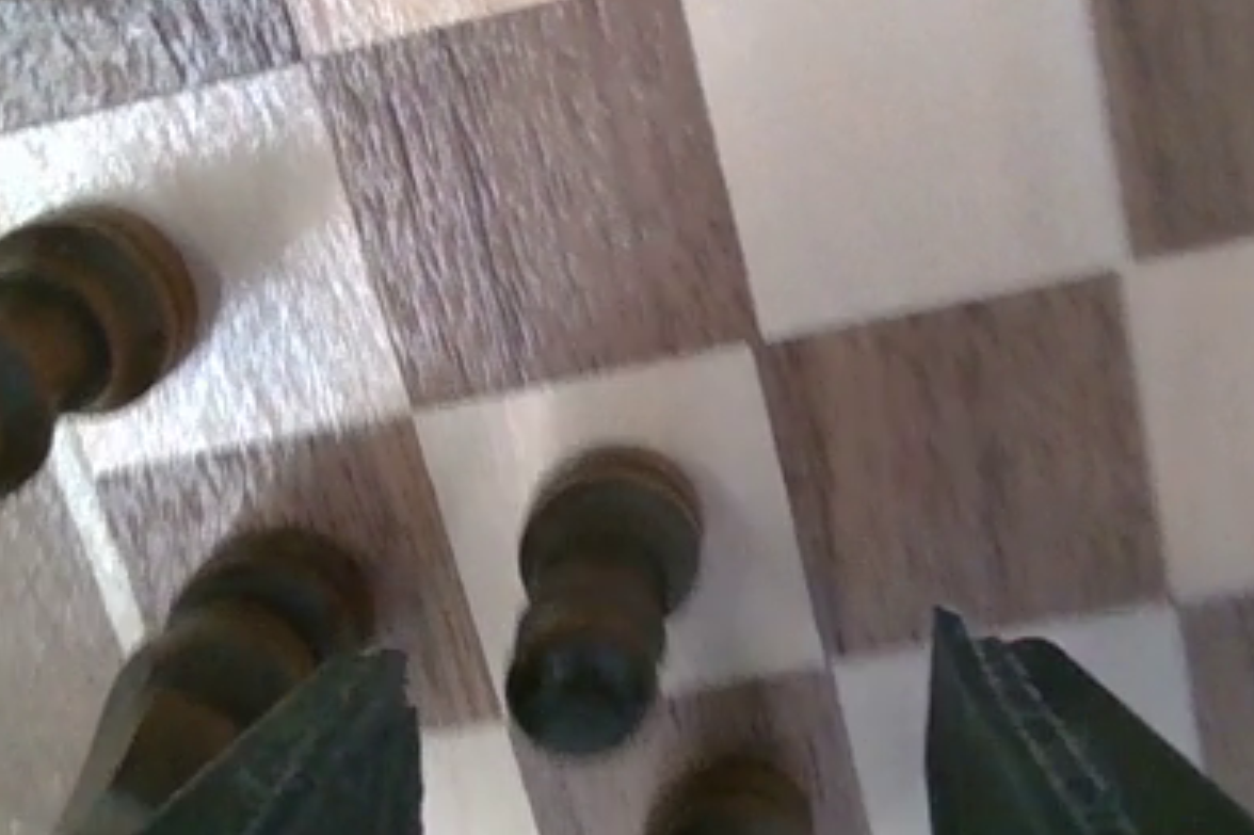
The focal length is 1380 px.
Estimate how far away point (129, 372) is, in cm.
10.6
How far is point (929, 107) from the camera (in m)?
0.107
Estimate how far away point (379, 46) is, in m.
0.108
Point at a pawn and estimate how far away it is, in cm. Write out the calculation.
Pixel: (593, 596)
Endpoints: (527, 594), (680, 609)
Span in the image = sqrt((680 - 527)^2 + (609 - 594)^2) = 154 px
Real span ≈ 1.2 cm
Distance = focal length * real span / span in the image = 1380 * 1.2 / 154 = 10.8 cm
